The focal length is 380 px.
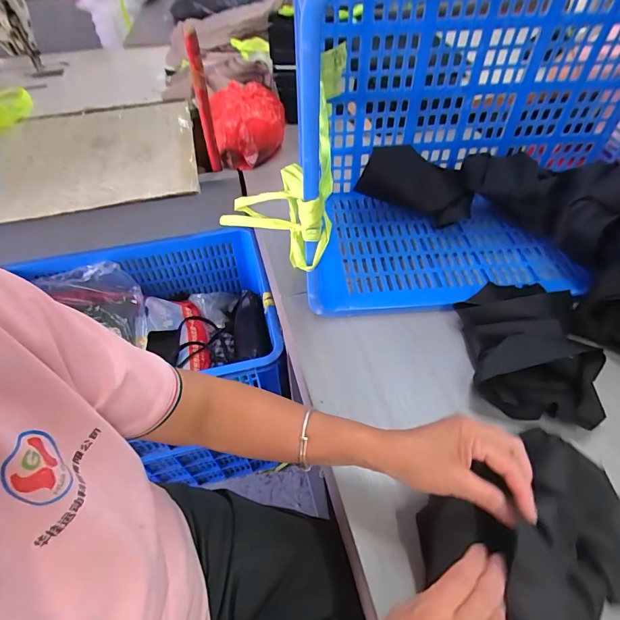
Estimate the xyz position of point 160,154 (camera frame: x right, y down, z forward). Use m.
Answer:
(-0.350, -0.364, 0.892)

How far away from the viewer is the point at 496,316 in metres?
0.544

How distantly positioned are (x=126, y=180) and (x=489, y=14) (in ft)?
2.372

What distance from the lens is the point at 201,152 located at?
1.033 meters

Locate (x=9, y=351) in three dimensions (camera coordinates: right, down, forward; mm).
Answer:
(-167, 23, 211)

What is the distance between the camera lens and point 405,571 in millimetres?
393

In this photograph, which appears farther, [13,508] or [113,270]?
[113,270]

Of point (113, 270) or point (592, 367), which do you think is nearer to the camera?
point (592, 367)

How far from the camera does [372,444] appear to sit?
36.0 cm

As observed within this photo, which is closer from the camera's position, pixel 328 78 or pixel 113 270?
pixel 328 78

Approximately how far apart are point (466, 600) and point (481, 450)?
11.4 centimetres

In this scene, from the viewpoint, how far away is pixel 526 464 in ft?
1.098

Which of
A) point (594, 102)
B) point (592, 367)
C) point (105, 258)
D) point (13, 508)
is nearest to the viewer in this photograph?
point (13, 508)

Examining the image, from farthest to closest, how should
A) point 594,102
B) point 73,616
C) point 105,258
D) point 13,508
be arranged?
point 105,258 → point 594,102 → point 73,616 → point 13,508

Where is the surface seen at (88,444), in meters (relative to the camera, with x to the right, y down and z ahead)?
(-0.153, 0.093, 0.263)

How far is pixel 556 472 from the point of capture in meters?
0.355

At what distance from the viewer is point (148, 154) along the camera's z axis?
2.924 ft

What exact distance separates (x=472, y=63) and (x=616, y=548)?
2.219 ft

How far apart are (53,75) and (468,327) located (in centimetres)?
146.1

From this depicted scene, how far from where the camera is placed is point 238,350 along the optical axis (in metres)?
0.983

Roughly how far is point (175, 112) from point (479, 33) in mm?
751

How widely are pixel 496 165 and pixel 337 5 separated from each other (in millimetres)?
353

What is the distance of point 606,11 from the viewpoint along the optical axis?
0.580 metres
